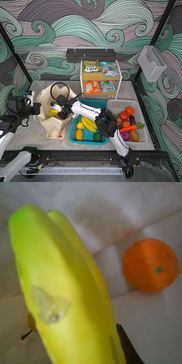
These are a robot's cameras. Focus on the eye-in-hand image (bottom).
so is the orange at column 151, row 265 left of the tool tip or what No
How far in front of the end effector tip, along its axis, is the orange at column 151, row 265 (millimeters)? 54 millimeters
